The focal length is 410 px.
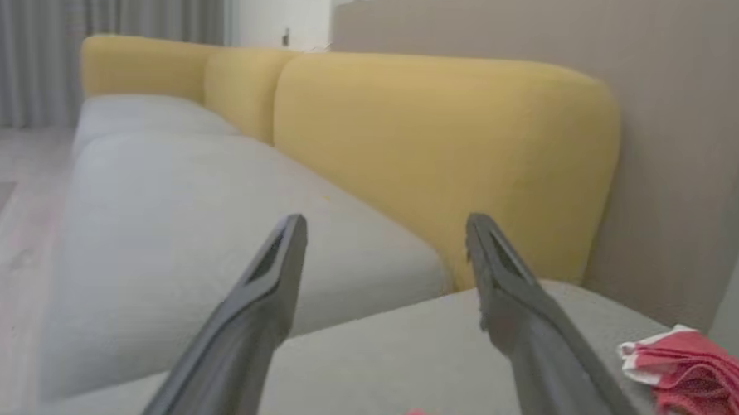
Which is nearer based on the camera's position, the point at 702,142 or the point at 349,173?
the point at 702,142

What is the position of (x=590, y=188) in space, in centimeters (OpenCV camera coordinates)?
(38.2, -3.2, 68.7)

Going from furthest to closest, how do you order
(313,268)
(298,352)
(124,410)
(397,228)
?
(397,228)
(313,268)
(298,352)
(124,410)

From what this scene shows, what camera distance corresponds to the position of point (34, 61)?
2665 millimetres

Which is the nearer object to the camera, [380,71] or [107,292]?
[107,292]

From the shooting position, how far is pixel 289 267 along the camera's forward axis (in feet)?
0.292

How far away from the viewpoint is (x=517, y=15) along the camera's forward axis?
89.3cm

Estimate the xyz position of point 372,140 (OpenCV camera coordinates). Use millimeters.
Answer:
(8, -144, 875)

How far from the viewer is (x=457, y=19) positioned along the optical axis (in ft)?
3.446

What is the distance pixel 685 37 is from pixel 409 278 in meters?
0.600

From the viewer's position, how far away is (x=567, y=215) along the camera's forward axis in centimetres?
68.3

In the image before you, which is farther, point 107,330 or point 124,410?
point 107,330

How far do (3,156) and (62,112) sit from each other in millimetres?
798

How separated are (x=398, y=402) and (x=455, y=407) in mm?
47

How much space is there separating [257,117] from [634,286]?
1256 mm

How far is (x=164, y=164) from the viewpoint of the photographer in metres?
1.022

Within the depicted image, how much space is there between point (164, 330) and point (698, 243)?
79.8cm

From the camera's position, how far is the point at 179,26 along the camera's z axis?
3064 mm

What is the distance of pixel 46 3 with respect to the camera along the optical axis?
2.595m

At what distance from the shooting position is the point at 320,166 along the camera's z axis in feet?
3.518

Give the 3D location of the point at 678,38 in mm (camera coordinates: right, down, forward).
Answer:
(509, -279, 632)

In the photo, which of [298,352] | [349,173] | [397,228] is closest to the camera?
[298,352]

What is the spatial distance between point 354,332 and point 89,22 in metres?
3.314
